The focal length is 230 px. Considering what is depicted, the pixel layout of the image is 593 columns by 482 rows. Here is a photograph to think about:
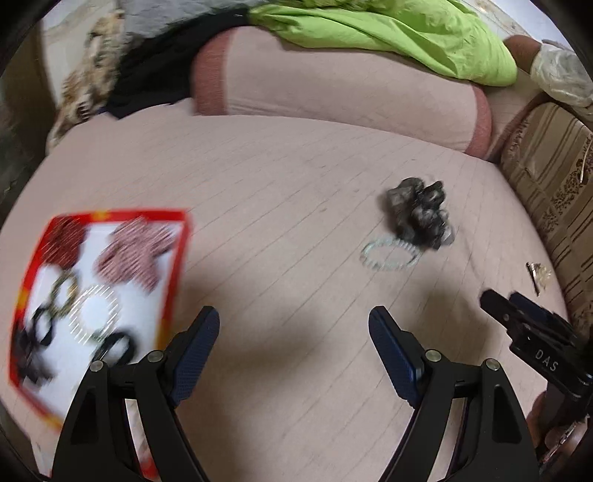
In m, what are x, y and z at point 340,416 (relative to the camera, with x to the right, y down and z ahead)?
(0.038, 0.142, 0.151)

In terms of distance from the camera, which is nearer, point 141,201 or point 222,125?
point 141,201

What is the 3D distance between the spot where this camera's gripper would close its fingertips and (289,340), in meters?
0.07

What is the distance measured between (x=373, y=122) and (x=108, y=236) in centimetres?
54.2

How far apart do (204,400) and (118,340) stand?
101 mm

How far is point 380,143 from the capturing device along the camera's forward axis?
0.39 m

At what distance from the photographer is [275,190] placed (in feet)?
0.94

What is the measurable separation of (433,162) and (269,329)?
1.408 ft

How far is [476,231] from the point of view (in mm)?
281

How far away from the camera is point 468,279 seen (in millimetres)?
235

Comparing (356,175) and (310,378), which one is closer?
(310,378)

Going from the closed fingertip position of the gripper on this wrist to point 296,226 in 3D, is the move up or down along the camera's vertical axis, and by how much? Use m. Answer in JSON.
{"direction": "up", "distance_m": 0.059}

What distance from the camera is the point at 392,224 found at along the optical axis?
0.895ft

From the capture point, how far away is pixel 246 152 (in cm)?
32.9

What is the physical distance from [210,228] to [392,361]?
22.6 cm

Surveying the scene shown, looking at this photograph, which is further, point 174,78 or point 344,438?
point 174,78

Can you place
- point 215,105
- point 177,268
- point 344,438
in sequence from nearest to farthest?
point 344,438 → point 177,268 → point 215,105

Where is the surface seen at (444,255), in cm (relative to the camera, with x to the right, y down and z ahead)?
(19.7, 0.9, 25.4)

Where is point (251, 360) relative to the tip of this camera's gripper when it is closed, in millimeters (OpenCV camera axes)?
(-37, 61, 45)

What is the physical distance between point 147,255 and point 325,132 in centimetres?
35.9

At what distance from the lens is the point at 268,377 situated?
6.63 inches

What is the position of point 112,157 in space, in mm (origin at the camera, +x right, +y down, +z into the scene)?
(-361, -179, 314)

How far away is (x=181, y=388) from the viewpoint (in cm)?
6.4

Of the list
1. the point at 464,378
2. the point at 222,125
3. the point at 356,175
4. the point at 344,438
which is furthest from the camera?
the point at 222,125

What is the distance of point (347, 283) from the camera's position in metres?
0.23

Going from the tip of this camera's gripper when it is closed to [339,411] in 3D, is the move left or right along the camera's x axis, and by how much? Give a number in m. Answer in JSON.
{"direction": "right", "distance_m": 0.037}

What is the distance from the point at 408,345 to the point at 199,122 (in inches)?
19.83
